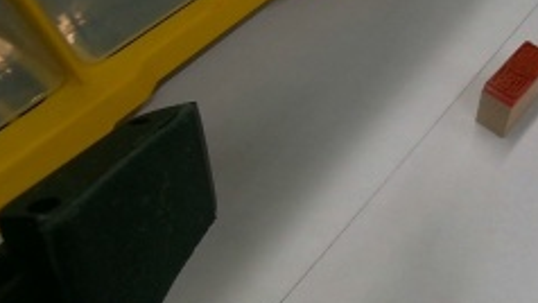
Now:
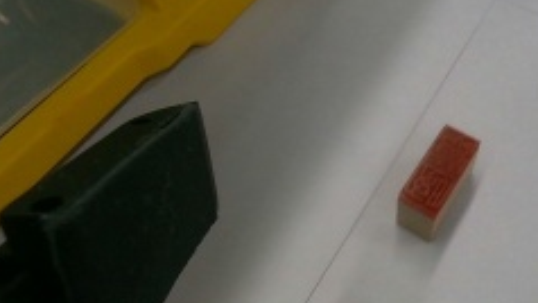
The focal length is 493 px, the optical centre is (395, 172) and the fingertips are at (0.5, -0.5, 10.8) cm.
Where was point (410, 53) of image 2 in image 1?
out of view
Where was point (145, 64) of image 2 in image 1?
out of view
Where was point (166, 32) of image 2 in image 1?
out of view
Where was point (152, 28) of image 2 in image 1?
out of view
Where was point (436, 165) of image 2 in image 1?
[516, 67]
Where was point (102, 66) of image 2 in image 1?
out of view
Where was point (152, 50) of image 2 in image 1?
out of view
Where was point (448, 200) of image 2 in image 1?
[525, 95]
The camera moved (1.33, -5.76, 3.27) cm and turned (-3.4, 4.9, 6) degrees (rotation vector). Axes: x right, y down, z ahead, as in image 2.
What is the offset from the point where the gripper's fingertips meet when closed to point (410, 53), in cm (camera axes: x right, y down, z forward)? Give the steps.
In image 1: out of view, so can't triangulate
Depth ≈ 22.9 cm
Right of the camera = (x - centre x) * depth / focal length = (410 - 395) * 22.9 / 493 = 0.7 cm
Down from the camera = (y - centre y) * depth / focal length = (53 - 172) * 22.9 / 493 = -5.5 cm
Offset = (right, down, depth) - fingertips = (0.7, -5.5, 22.9) - (0.5, -0.5, 10.8) = (0.2, -5.0, 12.1) cm
Between the fingers? no
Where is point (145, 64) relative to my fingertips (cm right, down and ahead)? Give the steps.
In image 1: out of view, so can't triangulate
Depth ≈ 19.4 cm
Right of the camera = (x - centre x) * depth / focal length = (145 - 395) * 19.4 / 493 = -9.8 cm
Down from the camera = (y - centre y) * depth / focal length = (64 - 172) * 19.4 / 493 = -4.2 cm
Offset = (right, down, depth) - fingertips = (-9.8, -4.2, 19.4) - (0.5, -0.5, 10.8) = (-10.3, -3.7, 8.6) cm
Between the fingers? no
